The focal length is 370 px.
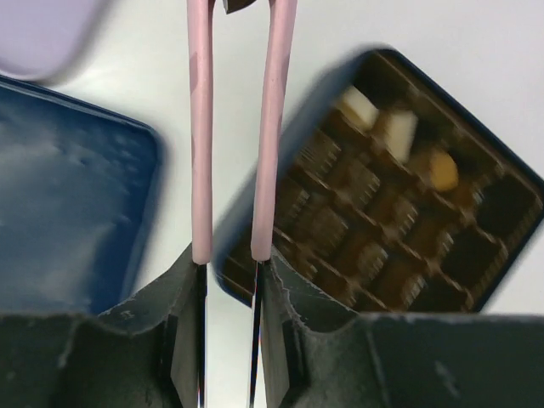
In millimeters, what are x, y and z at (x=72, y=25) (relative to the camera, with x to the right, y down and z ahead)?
(-133, -120, 232)

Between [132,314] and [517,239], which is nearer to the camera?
[132,314]

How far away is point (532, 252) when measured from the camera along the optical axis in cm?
35.1

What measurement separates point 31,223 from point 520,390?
0.279m

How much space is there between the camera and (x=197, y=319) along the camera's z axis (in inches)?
4.15

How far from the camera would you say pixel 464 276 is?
280mm

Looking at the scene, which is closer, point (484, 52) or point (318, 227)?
point (318, 227)

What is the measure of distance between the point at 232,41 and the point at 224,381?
0.856 ft

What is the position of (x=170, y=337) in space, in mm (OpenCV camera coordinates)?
(-18, 24, 63)

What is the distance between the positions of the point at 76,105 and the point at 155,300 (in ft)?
0.689

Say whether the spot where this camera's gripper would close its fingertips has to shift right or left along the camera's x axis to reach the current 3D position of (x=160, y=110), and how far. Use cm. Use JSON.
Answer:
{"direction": "left", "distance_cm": 6.3}

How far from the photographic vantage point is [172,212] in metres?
0.265

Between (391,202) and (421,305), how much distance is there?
8.0 centimetres

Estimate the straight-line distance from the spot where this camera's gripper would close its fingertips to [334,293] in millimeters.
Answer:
132

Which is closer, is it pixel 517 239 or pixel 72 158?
pixel 72 158

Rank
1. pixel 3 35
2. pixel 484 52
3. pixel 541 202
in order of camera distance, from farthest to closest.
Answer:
pixel 484 52 > pixel 541 202 > pixel 3 35

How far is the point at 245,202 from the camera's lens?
0.252 metres

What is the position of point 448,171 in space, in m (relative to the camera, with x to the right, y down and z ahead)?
(0.125, -0.023, 0.276)

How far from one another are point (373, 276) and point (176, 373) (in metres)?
0.216

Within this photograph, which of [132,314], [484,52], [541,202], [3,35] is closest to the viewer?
[132,314]

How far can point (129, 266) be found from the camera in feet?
0.850

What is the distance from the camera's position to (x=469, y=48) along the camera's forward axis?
312mm

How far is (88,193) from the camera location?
0.809 ft

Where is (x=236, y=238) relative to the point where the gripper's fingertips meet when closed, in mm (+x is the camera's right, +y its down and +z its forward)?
(-5, 4, 76)

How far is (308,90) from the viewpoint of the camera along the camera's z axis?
281 mm

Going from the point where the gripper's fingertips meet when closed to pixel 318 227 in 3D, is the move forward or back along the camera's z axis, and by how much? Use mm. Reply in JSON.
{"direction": "forward", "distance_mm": 102}

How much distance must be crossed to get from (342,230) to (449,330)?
222 millimetres
